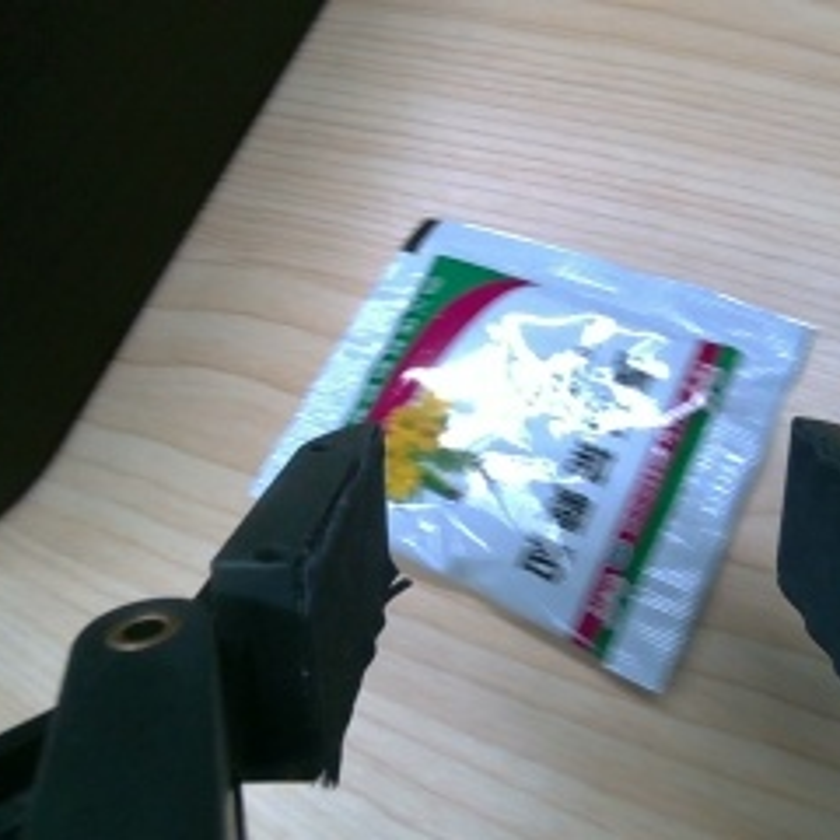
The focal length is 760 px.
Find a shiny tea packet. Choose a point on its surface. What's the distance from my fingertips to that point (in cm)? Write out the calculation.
Where the fingertips would meet: at (580, 464), depth ≈ 11.2 cm
Shiny tea packet: at (568, 383), depth ≈ 13.7 cm
Forward = object depth − fingertip depth = 13.7 − 11.2 = 2.5 cm
Right of the fingertips ≈ 0.0 cm
Down from the fingertips ≈ -1.3 cm
Distance = √(forward² + right² + down²) = √(2.5² + 0.0² + (-1.3)²) = 2.8 cm
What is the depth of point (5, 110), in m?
0.135
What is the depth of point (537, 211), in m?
0.161
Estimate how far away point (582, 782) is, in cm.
12.3
